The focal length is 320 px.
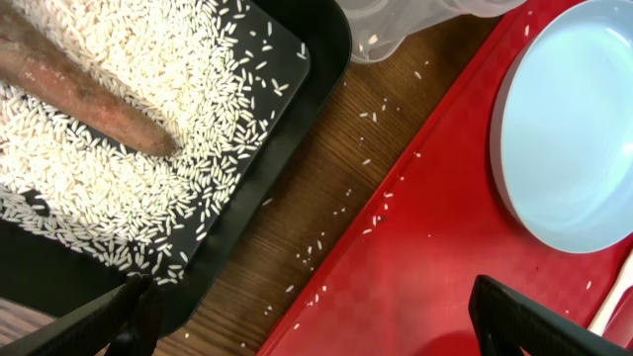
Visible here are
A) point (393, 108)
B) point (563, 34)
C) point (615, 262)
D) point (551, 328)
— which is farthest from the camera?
point (615, 262)

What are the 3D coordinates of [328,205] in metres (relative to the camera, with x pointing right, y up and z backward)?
(0.008, -0.017, -0.209)

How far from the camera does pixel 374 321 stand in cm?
22.8

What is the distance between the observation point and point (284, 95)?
189 mm

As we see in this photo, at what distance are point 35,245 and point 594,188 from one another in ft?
1.29

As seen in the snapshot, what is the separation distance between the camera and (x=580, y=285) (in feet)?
0.92

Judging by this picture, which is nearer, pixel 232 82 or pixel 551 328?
pixel 551 328

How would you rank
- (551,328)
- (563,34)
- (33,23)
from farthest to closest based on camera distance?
1. (563,34)
2. (33,23)
3. (551,328)

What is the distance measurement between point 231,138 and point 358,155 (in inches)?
3.16

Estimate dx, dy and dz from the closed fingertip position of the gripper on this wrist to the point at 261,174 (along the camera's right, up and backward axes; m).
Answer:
(-0.030, 0.036, -0.082)

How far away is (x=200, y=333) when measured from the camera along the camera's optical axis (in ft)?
0.65

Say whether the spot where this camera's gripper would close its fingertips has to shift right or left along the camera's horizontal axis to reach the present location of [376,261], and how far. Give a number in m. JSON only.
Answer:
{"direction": "right", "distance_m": 0.042}

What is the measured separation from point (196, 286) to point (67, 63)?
0.12 meters

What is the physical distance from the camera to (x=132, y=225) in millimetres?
175

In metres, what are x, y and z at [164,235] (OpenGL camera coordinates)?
(-0.086, -0.032, -0.181)

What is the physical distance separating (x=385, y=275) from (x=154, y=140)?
0.17m

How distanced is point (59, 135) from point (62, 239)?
0.06 m

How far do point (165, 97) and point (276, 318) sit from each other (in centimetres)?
15.1

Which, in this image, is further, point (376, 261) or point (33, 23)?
point (376, 261)

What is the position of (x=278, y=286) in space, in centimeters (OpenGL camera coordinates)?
(-2.5, -6.9, -20.7)

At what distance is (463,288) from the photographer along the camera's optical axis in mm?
245

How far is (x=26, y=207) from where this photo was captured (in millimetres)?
160

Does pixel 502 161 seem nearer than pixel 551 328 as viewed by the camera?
No

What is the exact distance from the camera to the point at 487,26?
222 millimetres

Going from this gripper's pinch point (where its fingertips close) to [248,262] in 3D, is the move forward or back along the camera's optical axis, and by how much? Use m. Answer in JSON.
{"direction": "forward", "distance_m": 0.105}

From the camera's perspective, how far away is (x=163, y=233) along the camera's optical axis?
0.18 metres

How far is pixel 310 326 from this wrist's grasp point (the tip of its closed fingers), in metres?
0.14
